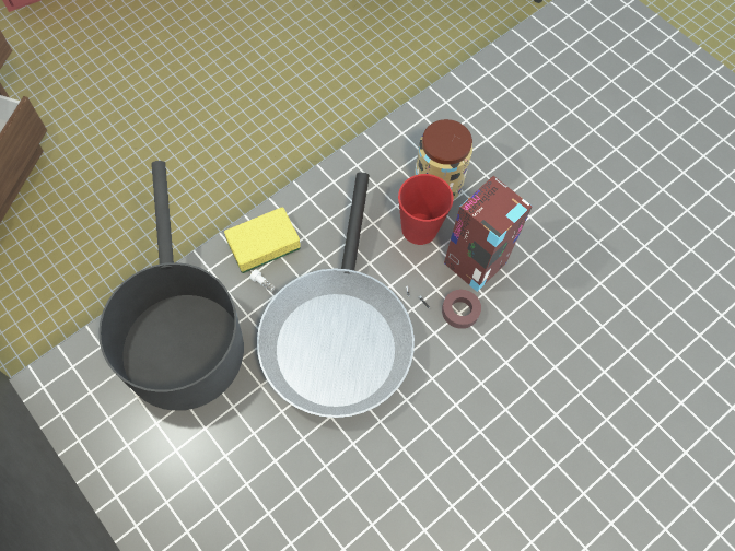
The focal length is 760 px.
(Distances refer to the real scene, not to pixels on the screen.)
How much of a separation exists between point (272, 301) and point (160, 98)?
1.316m

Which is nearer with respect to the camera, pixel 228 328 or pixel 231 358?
pixel 231 358

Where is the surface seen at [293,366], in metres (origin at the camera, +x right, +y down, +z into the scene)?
(-0.115, 0.142, 1.186)

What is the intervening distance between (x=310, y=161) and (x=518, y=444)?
125.4 cm

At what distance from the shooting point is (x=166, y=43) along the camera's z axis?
7.740 ft

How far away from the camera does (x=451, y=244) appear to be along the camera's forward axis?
120.3 cm

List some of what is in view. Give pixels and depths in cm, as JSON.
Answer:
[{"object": "jar", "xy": [445, 153], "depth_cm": 119.9}, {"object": "sponge", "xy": [263, 239], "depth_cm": 124.1}, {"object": "box", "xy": [486, 232], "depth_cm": 109.5}, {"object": "pot", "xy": [172, 326], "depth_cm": 120.7}]

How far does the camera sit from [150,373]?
3.851 ft

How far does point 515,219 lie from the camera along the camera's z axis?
109.3 centimetres

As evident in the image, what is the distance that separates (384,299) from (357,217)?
140 mm

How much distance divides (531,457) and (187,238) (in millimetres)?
1245

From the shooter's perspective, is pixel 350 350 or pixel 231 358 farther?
pixel 350 350

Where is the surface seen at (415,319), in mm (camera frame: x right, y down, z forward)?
(76, 71, 1229)

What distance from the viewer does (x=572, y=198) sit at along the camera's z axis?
133.1 centimetres

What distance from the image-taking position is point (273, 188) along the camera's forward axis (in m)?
2.152

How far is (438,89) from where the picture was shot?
142.0 cm

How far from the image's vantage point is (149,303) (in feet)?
3.969
